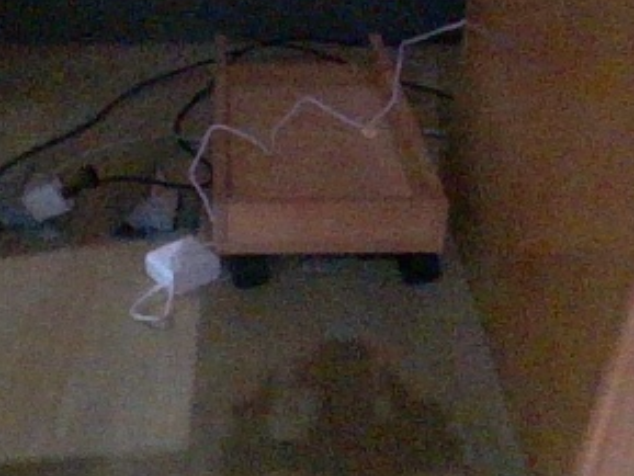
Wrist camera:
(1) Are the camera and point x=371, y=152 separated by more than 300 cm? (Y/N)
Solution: N
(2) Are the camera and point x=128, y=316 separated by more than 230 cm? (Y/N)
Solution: N
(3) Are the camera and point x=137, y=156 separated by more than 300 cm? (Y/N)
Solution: N
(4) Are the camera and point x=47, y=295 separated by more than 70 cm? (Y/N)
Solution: Y
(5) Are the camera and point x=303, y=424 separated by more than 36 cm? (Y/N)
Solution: Y
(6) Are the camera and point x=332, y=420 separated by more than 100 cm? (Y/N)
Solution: N
